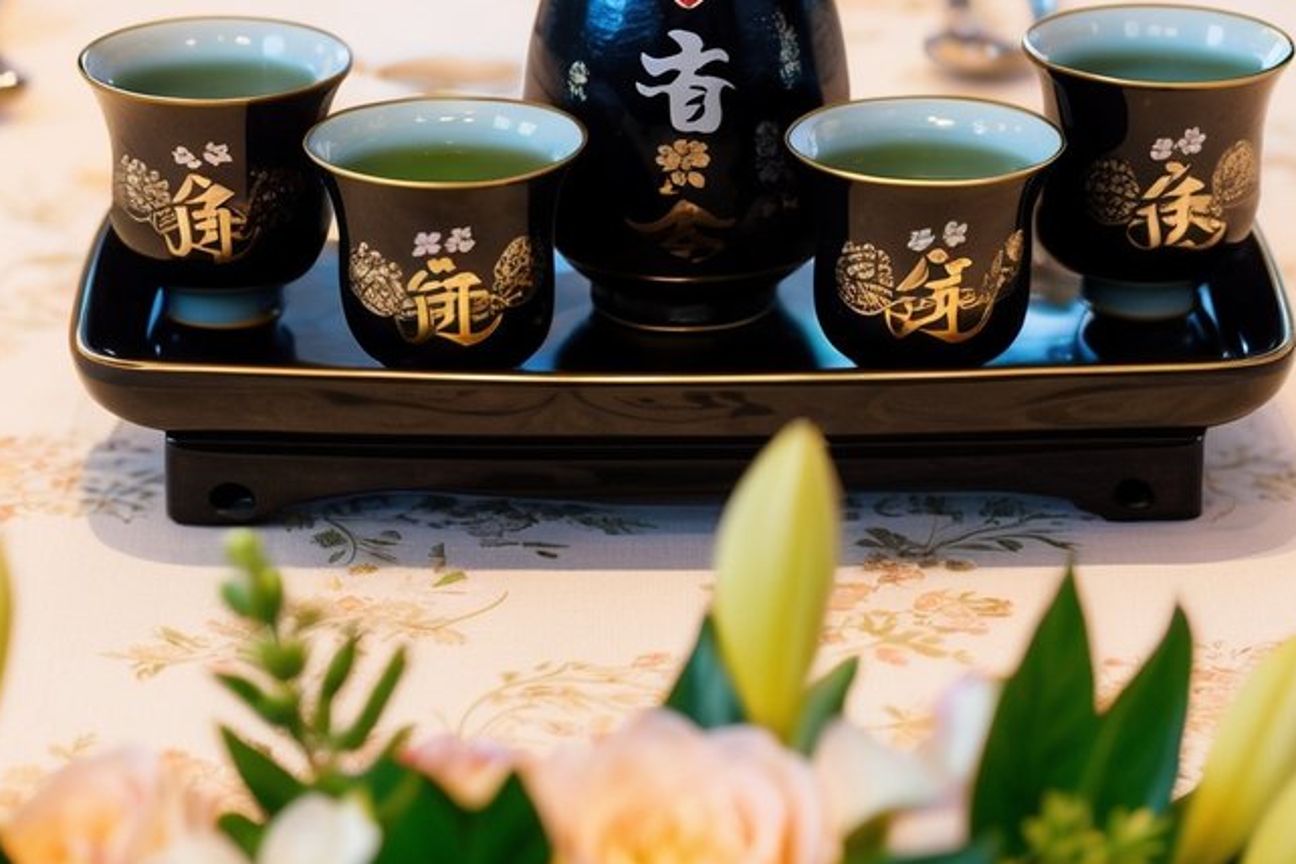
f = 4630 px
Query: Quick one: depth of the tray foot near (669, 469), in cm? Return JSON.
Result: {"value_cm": 104.8}
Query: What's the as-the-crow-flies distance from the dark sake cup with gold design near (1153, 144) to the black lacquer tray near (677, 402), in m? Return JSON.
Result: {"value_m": 0.124}
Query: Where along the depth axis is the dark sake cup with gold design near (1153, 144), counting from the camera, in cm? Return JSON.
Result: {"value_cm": 105.8}
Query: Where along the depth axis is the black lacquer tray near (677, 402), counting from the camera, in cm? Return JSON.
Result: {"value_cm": 104.4}
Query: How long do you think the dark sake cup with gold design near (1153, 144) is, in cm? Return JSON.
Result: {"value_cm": 7.3}
